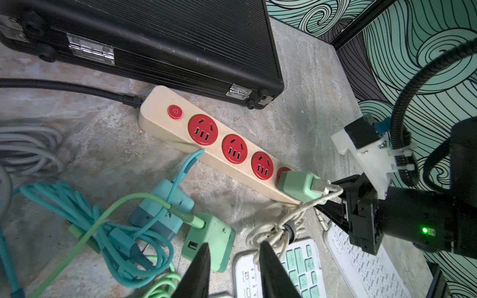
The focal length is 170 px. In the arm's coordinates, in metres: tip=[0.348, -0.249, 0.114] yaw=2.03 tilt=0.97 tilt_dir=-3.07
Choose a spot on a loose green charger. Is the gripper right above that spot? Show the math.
Loose green charger: at (214, 240)
Going straight down, the gripper lands at: (196, 239)
Offset right in the image ≈ 0.016 m
Offset up in the image ≈ 0.000 m
Image right, in the arm's axes = (cos(yaw), sin(yaw)) = (cos(2.03), sin(2.03)) = (-0.443, 0.896)
Image up, in the arm's axes = (-sin(yaw), cos(yaw)) = (-0.896, -0.443)
Move = offset right × image right + offset up × image up = 0.016 × (-0.443, 0.896) + 0.000 × (-0.896, -0.443) = (-0.007, 0.014) m
Goal = tip + move = (0.348, -0.249) + (-0.007, 0.014) = (0.341, -0.235) m
Length of the move = √((-0.007)² + 0.014²) = 0.016 m
Lined up (within 0.02 m)? 0.016 < 0.02, so yes
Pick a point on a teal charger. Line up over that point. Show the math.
Teal charger: at (171, 222)
Going straight down, the gripper lands at: (196, 239)
Offset right in the image ≈ -0.023 m
Offset up in the image ≈ 0.014 m
Image right, in the arm's axes = (cos(yaw), sin(yaw)) = (cos(2.03), sin(2.03)) = (-0.443, 0.896)
Image up, in the arm's axes = (-sin(yaw), cos(yaw)) = (-0.896, -0.443)
Move = offset right × image right + offset up × image up = -0.023 × (-0.443, 0.896) + 0.014 × (-0.896, -0.443) = (-0.002, -0.027) m
Goal = tip + move = (0.348, -0.249) + (-0.002, -0.027) = (0.346, -0.276) m
Length of the move = √((-0.002)² + (-0.027)²) = 0.027 m
Lined up before the move (within 0.02 m)? 0.027 ≥ 0.02, so no
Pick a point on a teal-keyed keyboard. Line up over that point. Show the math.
Teal-keyed keyboard: at (299, 261)
Going straight down, the gripper lands at: (196, 239)
Offset right in the image ≈ 0.161 m
Offset up in the image ≈ -0.031 m
Image right, in the arm's axes = (cos(yaw), sin(yaw)) = (cos(2.03), sin(2.03)) = (-0.443, 0.896)
Image up, in the arm's axes = (-sin(yaw), cos(yaw)) = (-0.896, -0.443)
Move = offset right × image right + offset up × image up = 0.161 × (-0.443, 0.896) + (-0.031) × (-0.896, -0.443) = (-0.044, 0.158) m
Goal = tip + move = (0.348, -0.249) + (-0.044, 0.158) = (0.304, -0.091) m
Length of the move = √((-0.044)² + 0.158²) = 0.164 m
Lined up before the move (within 0.02 m)? 0.164 ≥ 0.02, so no
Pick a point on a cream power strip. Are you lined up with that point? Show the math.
Cream power strip: at (206, 144)
Going straight down, the gripper lands at: (196, 239)
Offset right in the image ≈ 0.003 m
Offset up in the image ≈ 0.092 m
Image right, in the arm's axes = (cos(yaw), sin(yaw)) = (cos(2.03), sin(2.03)) = (-0.443, 0.896)
Image up, in the arm's axes = (-sin(yaw), cos(yaw)) = (-0.896, -0.443)
Move = offset right × image right + offset up × image up = 0.003 × (-0.443, 0.896) + 0.092 × (-0.896, -0.443) = (-0.084, -0.038) m
Goal = tip + move = (0.348, -0.249) + (-0.084, -0.038) = (0.264, -0.287) m
Length of the move = √((-0.084)² + (-0.038)²) = 0.092 m
Lined up (within 0.02 m)? 0.092 ≥ 0.02, so no
